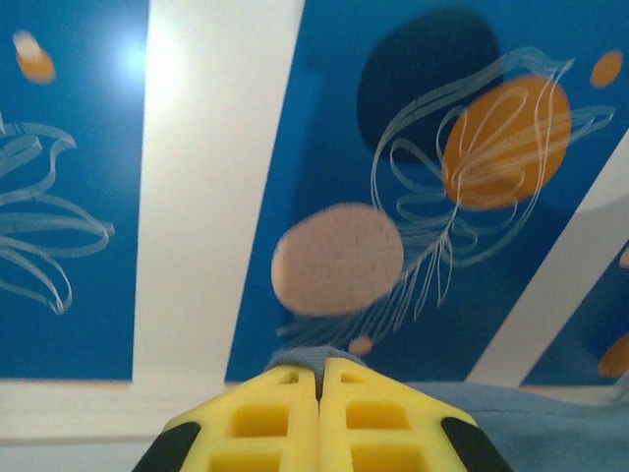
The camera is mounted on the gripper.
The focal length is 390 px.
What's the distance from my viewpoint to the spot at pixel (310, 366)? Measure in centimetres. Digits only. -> 8.5
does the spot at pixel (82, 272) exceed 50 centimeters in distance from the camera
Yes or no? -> No.
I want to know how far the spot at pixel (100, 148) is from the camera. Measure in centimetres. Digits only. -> 36.0
